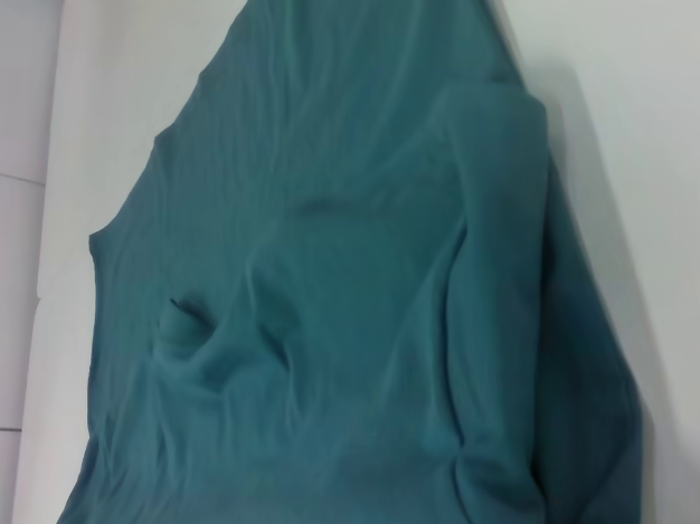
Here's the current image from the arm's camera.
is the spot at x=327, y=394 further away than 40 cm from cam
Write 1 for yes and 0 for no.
0
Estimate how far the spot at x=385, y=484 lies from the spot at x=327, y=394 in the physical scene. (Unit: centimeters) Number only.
5.9
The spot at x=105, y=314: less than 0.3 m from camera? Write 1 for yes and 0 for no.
0
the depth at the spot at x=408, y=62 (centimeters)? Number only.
31.6
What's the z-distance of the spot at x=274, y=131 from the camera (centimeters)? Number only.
42.1
